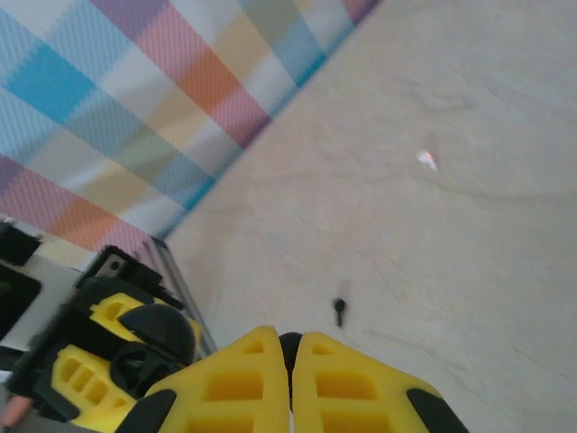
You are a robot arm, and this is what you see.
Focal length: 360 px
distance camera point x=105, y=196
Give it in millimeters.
646
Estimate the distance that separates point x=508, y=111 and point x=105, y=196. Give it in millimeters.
643
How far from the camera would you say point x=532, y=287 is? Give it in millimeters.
319
